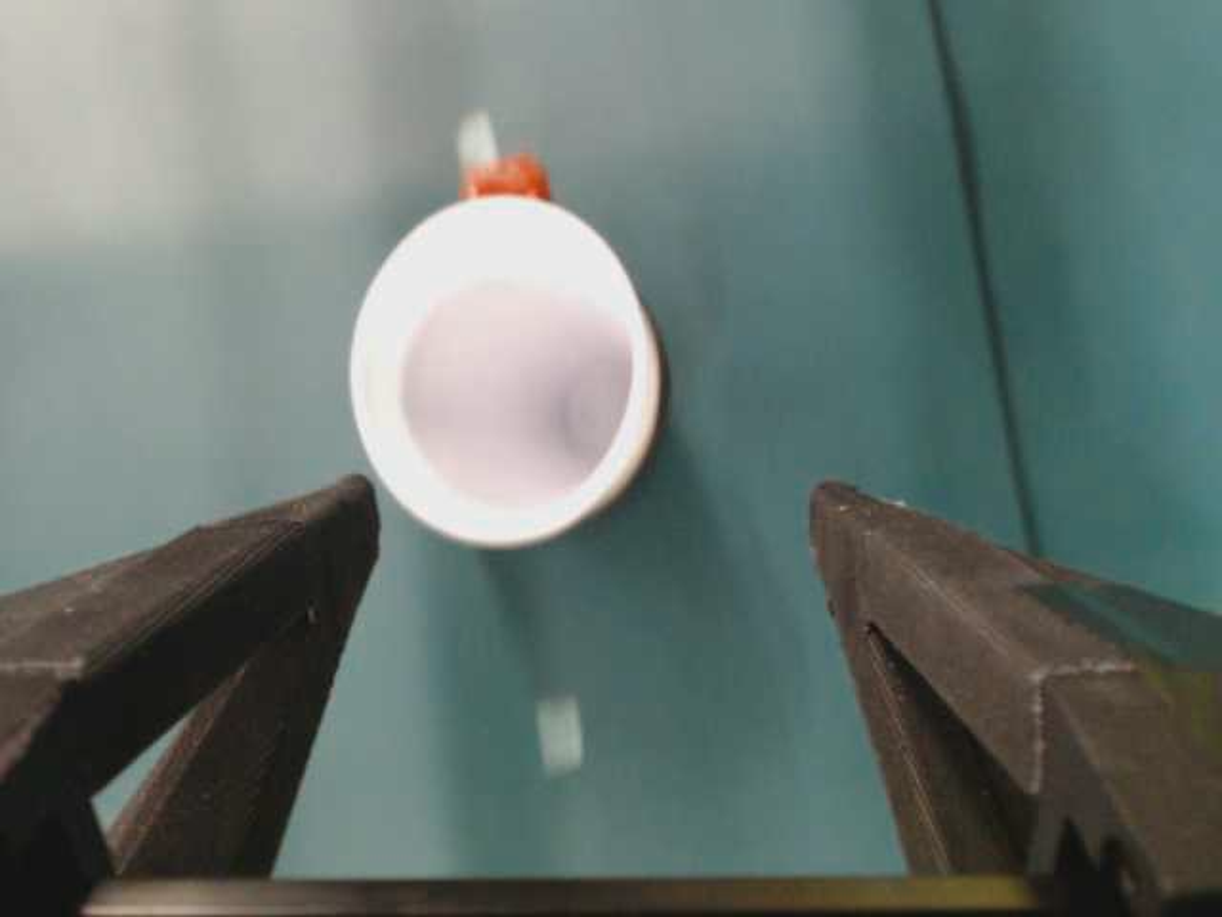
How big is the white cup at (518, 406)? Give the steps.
True size ≈ 8.4 cm
Edge pixels: (425, 220), (576, 523)
Size in pixels = √((576 - 425)² + (523 - 220)²) = 339 px
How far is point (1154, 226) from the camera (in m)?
0.381
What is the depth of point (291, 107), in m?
0.388
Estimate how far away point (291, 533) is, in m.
0.098
